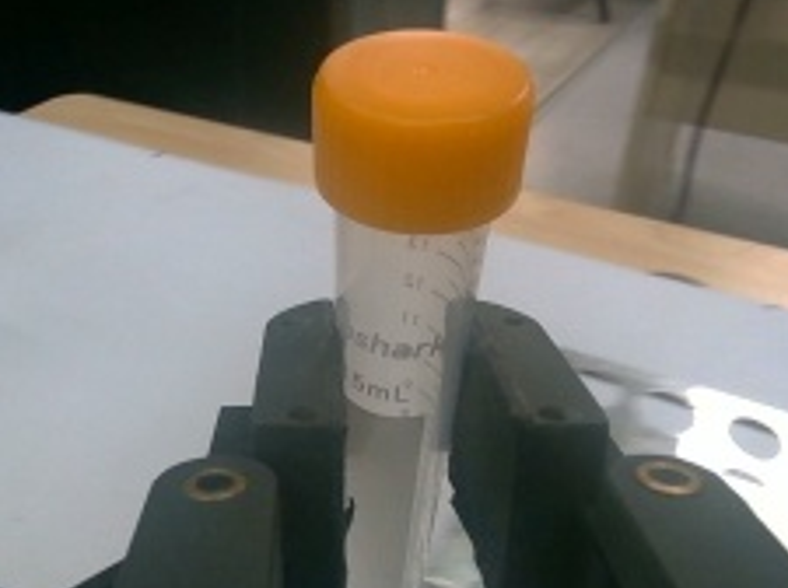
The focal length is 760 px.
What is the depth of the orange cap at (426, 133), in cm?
7.1
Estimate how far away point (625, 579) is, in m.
0.068
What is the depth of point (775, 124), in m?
1.336
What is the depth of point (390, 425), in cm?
9.2
